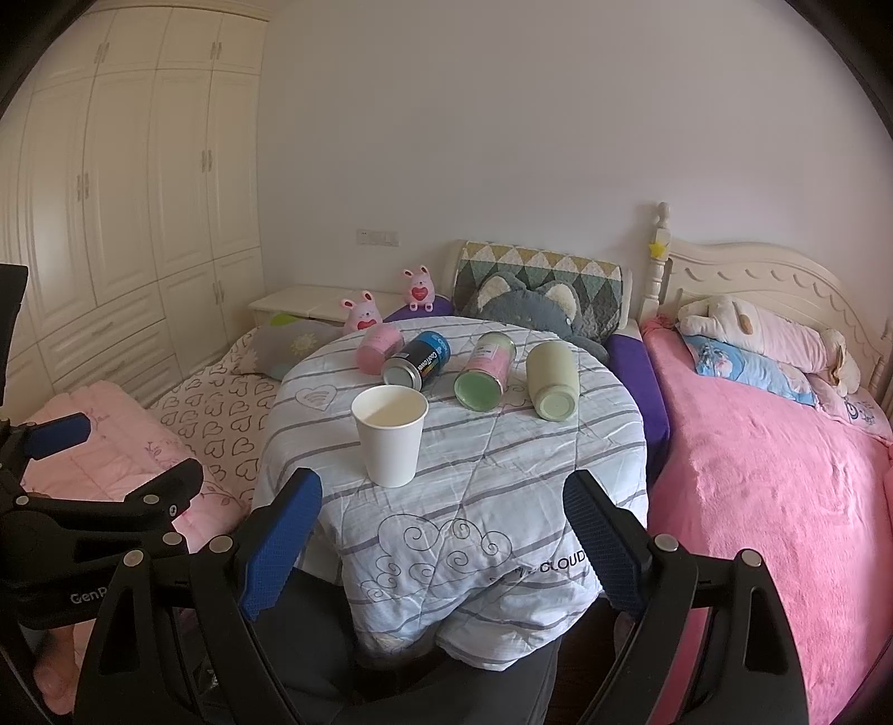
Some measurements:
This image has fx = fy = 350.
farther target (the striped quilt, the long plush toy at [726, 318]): The long plush toy
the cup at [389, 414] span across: 2.4 inches
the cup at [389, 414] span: 4.1 inches
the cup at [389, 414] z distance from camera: 13.1 inches
